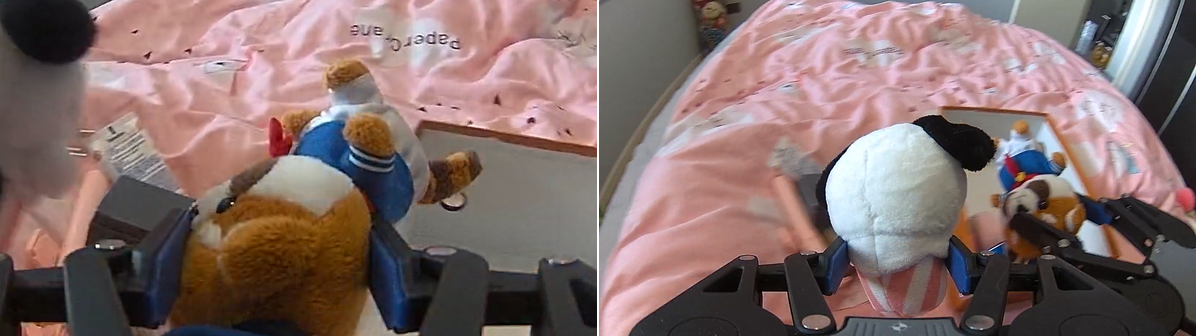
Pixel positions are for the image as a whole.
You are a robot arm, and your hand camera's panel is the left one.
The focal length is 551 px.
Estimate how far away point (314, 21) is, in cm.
82.5
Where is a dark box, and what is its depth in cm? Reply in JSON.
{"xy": [134, 209], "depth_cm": 39.0}
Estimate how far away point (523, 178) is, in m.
0.40
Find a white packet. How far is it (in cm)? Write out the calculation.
Pixel: (130, 151)
Opposite edges: (114, 178), (157, 151)
Size in pixels = √((157 - 114)² + (178 - 151)²) = 51 px
True size ≈ 4.5 cm
Depth = focal length · true size / size in pixels = 551 · 4.5 / 51 = 48.6 cm
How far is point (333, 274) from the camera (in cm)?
11.3
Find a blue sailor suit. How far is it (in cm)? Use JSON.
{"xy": [390, 186], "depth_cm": 14.7}
